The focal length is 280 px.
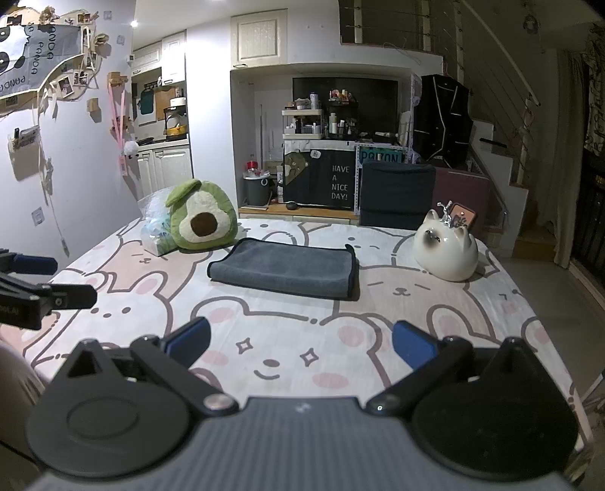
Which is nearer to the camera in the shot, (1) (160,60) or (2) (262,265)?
(2) (262,265)

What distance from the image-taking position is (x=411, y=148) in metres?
1.912

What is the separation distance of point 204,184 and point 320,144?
1682mm

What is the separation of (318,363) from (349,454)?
36.3cm

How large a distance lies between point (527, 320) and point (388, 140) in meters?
2.144

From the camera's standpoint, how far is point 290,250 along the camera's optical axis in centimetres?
67.0

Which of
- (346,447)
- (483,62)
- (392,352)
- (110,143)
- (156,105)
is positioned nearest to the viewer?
(346,447)

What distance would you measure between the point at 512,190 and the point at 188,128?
2882 mm

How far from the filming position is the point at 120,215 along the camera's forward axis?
1164 mm

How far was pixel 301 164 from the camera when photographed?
2268mm

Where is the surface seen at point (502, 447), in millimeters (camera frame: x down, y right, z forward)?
(36, 38, 34)

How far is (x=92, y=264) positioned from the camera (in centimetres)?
62.4

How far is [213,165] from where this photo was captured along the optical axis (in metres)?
2.299

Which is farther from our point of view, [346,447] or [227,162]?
[227,162]

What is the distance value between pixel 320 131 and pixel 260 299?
6.531 ft

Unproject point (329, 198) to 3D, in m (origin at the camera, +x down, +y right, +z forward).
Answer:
(-0.496, 0.231, 2.349)

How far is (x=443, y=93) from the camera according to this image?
161.7 centimetres

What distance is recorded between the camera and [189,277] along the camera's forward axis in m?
0.582

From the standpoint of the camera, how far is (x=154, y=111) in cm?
258.4

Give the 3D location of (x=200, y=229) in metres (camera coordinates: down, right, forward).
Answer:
(-0.067, -0.253, 0.663)

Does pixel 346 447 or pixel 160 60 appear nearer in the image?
pixel 346 447

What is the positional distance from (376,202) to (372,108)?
1.376 metres

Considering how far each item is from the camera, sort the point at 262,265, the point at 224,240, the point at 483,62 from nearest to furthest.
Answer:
the point at 262,265
the point at 224,240
the point at 483,62
